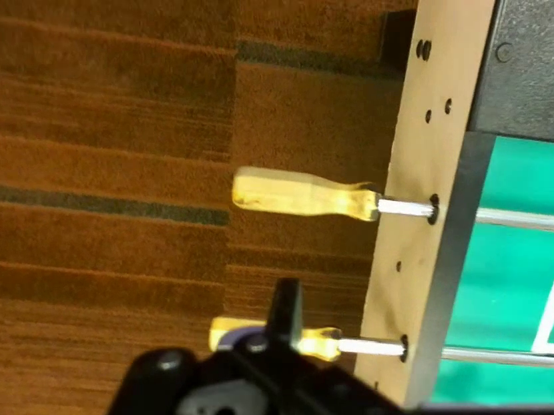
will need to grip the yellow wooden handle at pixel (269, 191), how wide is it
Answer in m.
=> roughly 0.036 metres
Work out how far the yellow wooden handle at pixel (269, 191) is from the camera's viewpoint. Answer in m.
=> Its depth is about 0.407 metres.
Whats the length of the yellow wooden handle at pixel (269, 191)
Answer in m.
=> My estimate is 0.121 metres.
